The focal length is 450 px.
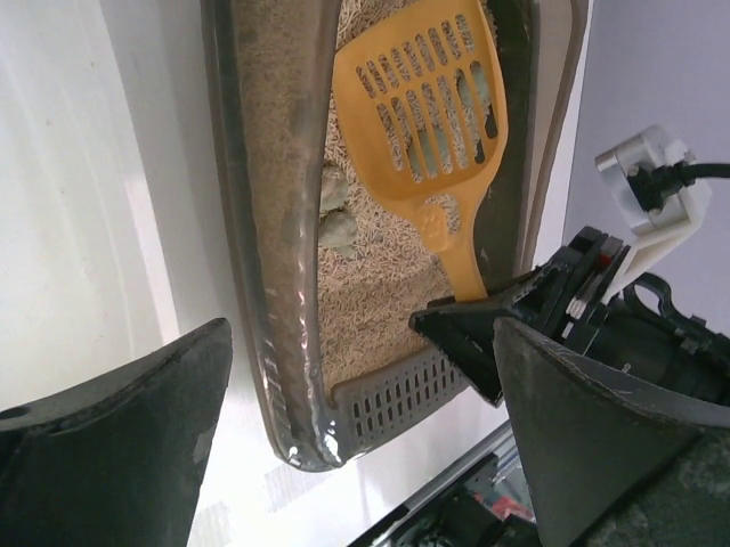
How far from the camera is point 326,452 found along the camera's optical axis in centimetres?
28.5

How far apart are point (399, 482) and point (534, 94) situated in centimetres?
41.9

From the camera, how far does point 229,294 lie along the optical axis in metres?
0.297

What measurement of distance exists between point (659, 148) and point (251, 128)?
17.6cm

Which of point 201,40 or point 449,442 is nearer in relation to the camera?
point 201,40

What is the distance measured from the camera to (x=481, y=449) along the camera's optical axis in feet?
1.988

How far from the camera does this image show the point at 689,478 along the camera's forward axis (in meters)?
0.060

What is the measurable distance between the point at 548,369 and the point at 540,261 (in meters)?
0.511

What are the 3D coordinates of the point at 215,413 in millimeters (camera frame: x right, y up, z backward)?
(-46, -41, -132)

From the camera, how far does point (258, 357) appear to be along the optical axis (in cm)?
25.5

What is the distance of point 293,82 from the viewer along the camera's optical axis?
0.602ft

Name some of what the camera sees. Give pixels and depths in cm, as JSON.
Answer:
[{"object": "white tub", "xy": [69, 205], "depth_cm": 21.8}, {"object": "yellow slotted scoop", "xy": [422, 103], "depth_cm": 26.1}]

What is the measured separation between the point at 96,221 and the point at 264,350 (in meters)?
0.111

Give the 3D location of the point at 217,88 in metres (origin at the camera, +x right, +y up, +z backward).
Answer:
(-0.070, 0.087, -0.205)

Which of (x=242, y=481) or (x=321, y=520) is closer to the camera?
(x=242, y=481)

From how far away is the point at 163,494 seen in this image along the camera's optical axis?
99 mm

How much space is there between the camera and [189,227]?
26.8 centimetres
